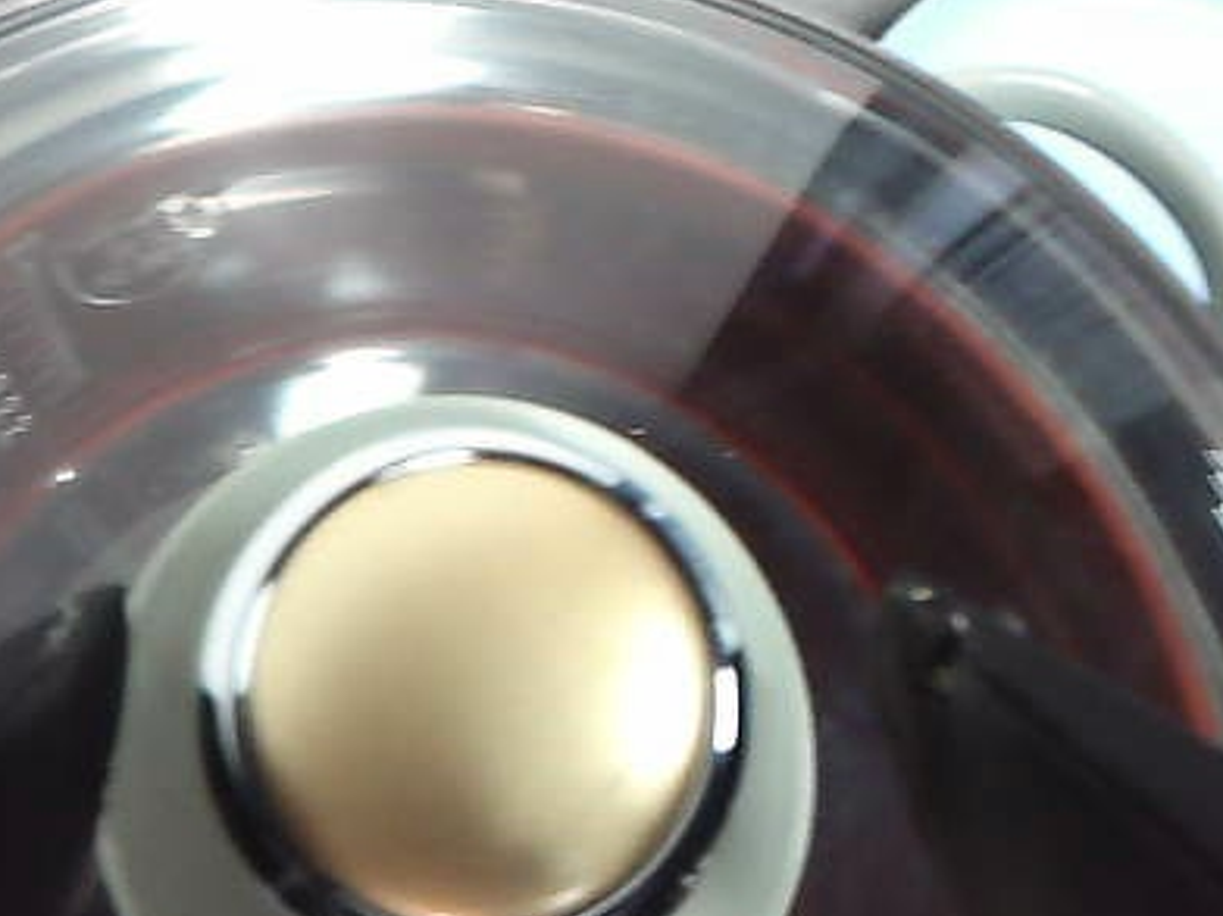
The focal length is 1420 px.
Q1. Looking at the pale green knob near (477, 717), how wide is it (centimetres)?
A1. 4cm, roughly.

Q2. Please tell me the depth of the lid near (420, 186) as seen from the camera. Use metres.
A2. Roughly 0.22m from the viewpoint.

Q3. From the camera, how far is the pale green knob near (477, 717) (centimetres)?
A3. 11cm, roughly.

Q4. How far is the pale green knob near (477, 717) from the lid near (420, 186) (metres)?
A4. Straight line: 0.12m.

